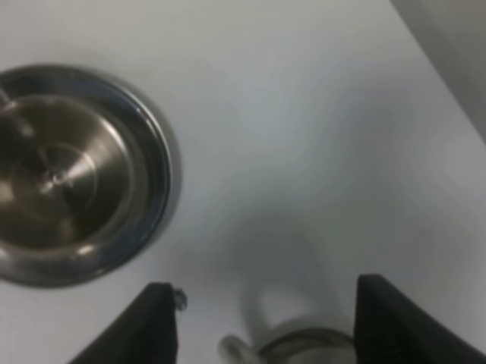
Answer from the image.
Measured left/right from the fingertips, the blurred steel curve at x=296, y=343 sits 2.6 centimeters to the right.
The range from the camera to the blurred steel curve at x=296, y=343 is 23.0 centimeters.
